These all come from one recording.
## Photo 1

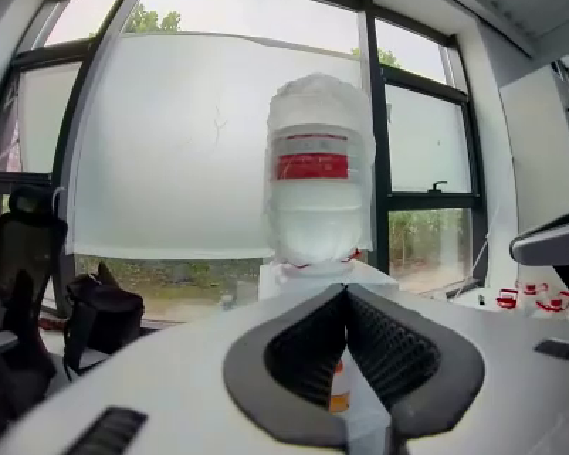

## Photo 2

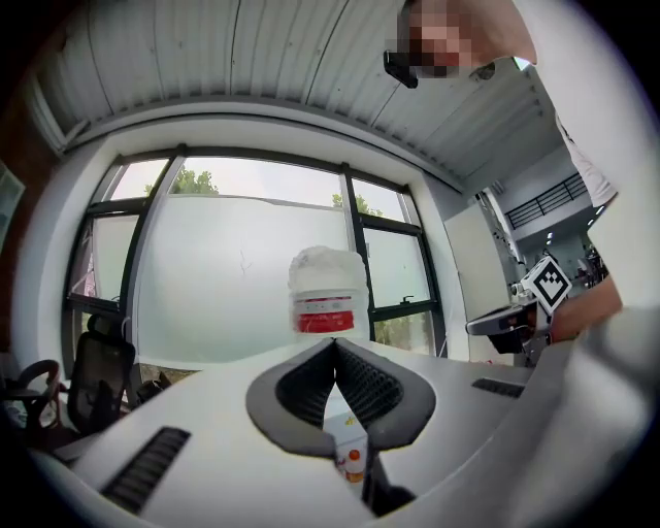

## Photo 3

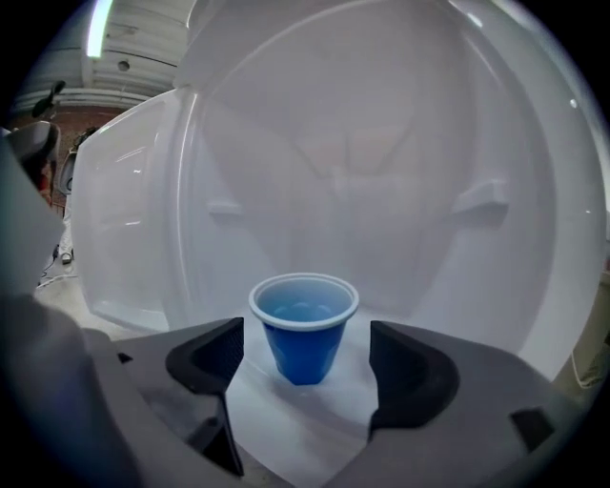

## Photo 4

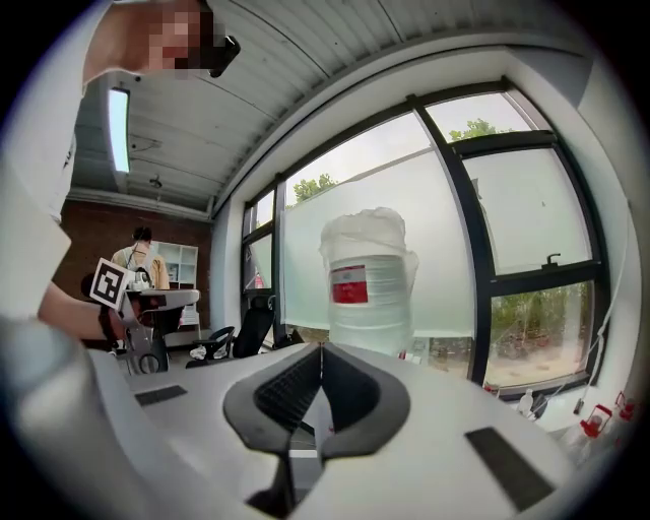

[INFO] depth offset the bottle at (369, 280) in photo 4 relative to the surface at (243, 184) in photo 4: -58 in
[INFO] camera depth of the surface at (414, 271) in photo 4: 15 in
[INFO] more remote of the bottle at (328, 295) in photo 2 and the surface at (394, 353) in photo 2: the bottle at (328, 295) in photo 2
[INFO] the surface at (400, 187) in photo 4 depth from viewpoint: 36 in
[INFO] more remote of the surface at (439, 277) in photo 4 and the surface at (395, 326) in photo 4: the surface at (439, 277) in photo 4
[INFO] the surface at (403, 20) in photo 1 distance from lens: 39 in
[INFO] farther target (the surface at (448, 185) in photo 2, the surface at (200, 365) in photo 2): the surface at (448, 185) in photo 2
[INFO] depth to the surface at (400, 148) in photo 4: 37 in
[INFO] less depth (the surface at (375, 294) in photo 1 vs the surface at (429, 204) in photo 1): the surface at (375, 294) in photo 1
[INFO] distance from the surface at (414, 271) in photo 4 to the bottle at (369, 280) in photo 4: 6 in
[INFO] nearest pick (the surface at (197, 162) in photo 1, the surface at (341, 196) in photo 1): the surface at (341, 196) in photo 1
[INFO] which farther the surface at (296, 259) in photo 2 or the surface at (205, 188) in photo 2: the surface at (205, 188) in photo 2
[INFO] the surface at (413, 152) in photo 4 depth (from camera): 34 in
